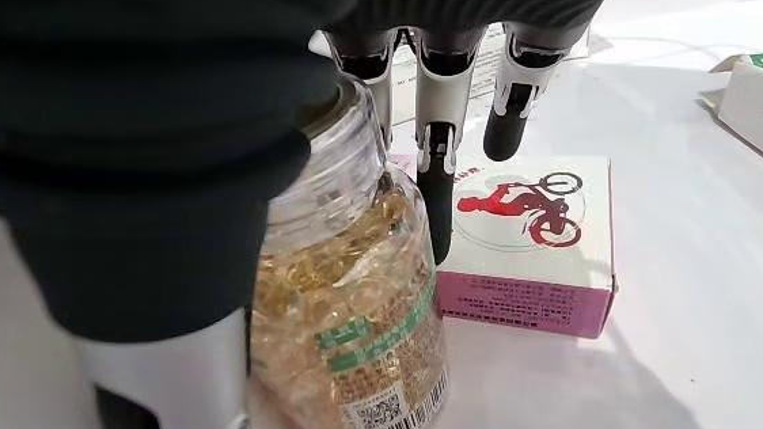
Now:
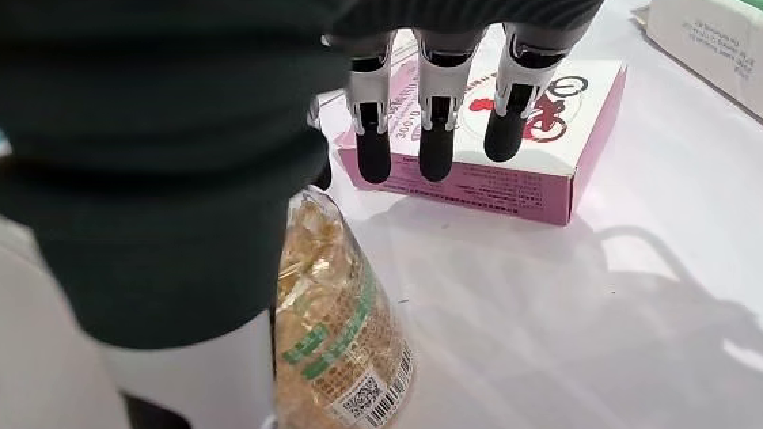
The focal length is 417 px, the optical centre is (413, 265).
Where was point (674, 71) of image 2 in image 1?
[748, 156]
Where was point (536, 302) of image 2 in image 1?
[606, 382]
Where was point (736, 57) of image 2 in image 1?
out of view
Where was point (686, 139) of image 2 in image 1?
out of view
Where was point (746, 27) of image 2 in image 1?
out of view
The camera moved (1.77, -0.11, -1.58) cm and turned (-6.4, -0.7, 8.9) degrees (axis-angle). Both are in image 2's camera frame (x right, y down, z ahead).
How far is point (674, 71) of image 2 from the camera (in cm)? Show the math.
In image 1: (748, 156)
Lens distortion: small
Corrected for the turn = (748, 156) rotated by (6.4, 0.7, -8.9) degrees = (746, 49)
Disparity in x = 746 - 674 = 72 px
Pixels from centre = 746 - 413 = 333 px
Depth = (focal length × move right - pixels from centre × move ahead) / disparity = (417 × 1.77 - 333 × (-1.58)) / 72 = (738.09 - (-526.14)) / 72 = 1264.23 / 72 = 17.6 cm
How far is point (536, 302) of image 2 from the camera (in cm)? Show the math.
In image 1: (606, 382)
Lens distortion: small
Corrected for the turn = (606, 382) rotated by (6.4, 0.7, -8.9) degrees = (620, 303)
Disparity in x = 620 - 536 = 84 px
Pixels from centre = 620 - 413 = 207 px
Depth = (focal length × move right - pixels from centre × move ahead) / disparity = (417 × 1.77 - 207 × (-1.58)) / 84 = (738.09 - (-327.06)) / 84 = 1065.15 / 84 = 12.7 cm
